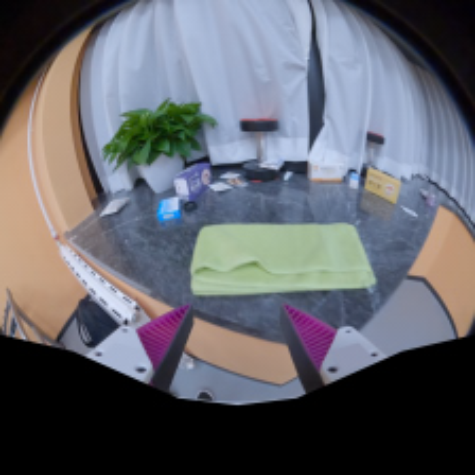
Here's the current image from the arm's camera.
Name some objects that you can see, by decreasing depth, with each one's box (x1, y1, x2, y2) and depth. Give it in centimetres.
- black round stand: [242, 161, 280, 182]; 74.3 cm
- white tissue box: [307, 161, 348, 182]; 71.8 cm
- white packet: [259, 157, 284, 170]; 71.6 cm
- small white bottle: [350, 172, 360, 189]; 67.1 cm
- purple box: [174, 163, 212, 201]; 63.1 cm
- yellow box: [365, 168, 401, 204]; 57.8 cm
- blue box: [157, 197, 180, 223]; 57.2 cm
- potted green plant: [102, 100, 216, 193]; 56.8 cm
- white power strip: [59, 244, 148, 327]; 46.6 cm
- green towel: [191, 225, 375, 295]; 35.3 cm

